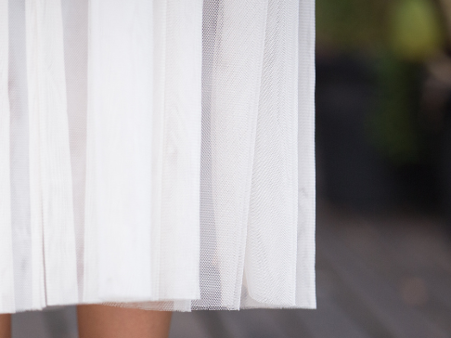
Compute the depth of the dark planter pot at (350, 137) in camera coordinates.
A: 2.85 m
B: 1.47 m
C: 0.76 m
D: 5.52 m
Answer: A
